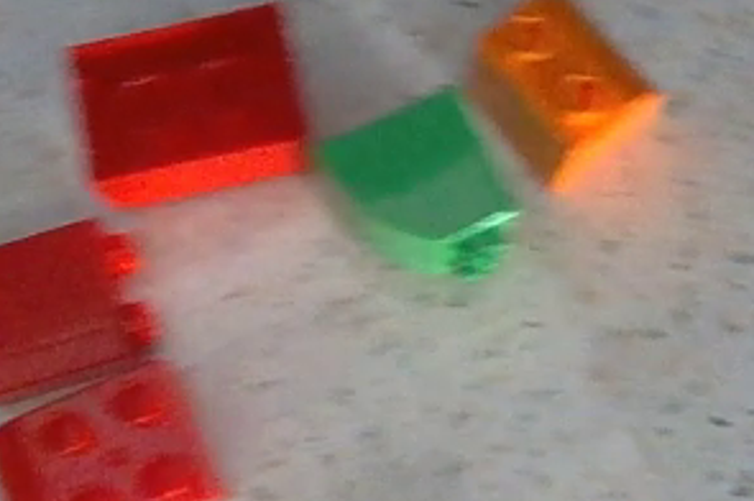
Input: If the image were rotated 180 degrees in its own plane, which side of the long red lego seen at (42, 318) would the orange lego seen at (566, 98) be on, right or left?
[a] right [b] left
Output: b
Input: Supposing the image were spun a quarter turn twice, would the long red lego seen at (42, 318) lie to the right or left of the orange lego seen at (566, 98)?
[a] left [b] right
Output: b
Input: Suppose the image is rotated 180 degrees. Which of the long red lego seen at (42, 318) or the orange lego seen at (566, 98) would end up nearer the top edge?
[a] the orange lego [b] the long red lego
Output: b
